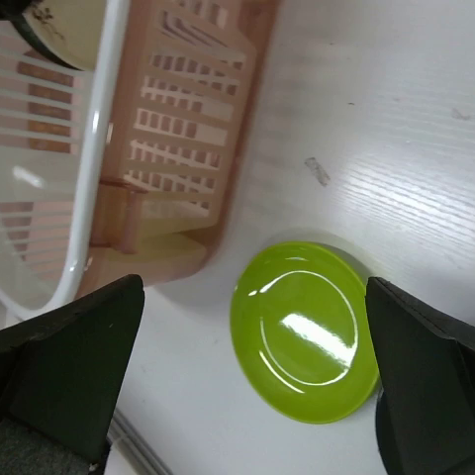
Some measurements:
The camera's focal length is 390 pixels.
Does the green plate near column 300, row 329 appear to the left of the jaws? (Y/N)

N

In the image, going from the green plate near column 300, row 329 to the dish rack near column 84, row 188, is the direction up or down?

up

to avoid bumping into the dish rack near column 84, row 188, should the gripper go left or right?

right

